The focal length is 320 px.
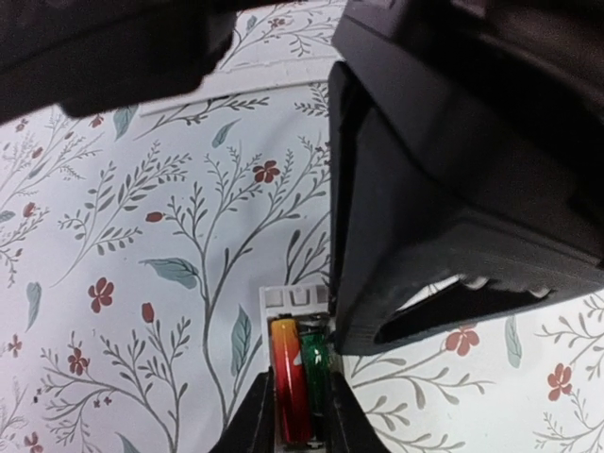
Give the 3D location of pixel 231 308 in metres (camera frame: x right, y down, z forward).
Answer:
(-0.029, 0.037, 0.132)

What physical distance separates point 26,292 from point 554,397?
280 millimetres

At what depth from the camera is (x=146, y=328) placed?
127 mm

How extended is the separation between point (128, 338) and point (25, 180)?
0.497 feet

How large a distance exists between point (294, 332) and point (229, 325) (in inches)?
1.46

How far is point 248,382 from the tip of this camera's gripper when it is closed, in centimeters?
3.4

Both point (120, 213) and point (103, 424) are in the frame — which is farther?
point (120, 213)

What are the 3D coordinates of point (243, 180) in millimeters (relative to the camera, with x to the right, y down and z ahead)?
(-28, -21, 162)

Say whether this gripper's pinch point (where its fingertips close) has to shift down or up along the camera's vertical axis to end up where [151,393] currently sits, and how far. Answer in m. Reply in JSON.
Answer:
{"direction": "down", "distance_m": 0.021}

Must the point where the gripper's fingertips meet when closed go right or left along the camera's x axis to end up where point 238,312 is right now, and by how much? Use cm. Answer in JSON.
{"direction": "left", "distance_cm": 2.6}

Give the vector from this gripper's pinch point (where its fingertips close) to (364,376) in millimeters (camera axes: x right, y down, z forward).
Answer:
(26, 10, 24)

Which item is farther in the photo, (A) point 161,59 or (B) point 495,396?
(B) point 495,396

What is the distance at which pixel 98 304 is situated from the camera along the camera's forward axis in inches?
5.20

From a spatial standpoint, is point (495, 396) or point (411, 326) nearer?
point (411, 326)

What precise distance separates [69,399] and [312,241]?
14.2cm

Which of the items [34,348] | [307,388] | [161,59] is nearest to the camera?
[161,59]

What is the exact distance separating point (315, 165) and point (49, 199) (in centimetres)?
16.8

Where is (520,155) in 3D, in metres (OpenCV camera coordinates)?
(0.022, -0.007, 0.027)

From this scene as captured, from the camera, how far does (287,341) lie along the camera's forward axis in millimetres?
103

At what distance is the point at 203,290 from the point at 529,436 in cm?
16.5

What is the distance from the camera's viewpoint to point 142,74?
29 mm

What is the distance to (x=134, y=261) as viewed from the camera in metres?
0.142

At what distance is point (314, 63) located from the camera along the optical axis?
20.6cm

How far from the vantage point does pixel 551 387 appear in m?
0.106

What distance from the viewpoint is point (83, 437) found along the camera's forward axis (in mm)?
101

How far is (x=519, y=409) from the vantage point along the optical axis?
4.08 inches

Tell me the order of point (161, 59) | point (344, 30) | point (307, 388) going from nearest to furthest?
point (161, 59) → point (344, 30) → point (307, 388)
